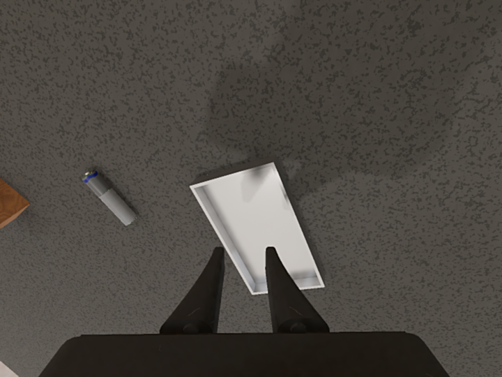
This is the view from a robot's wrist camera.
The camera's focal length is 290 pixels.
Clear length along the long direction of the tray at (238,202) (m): 0.097 meters
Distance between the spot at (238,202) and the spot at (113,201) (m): 0.090 meters
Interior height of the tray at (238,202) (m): 0.008 meters
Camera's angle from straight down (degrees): 34°
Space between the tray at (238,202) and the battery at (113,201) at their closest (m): 0.059 meters
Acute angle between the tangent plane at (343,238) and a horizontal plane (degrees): 0°
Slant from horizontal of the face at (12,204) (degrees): 90°
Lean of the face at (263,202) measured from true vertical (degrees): 90°
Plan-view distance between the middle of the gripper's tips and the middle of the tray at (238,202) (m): 0.016 meters
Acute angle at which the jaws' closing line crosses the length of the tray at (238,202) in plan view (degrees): 66°
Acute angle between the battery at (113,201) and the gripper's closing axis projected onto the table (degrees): 56°
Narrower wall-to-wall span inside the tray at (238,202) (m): 0.052 meters
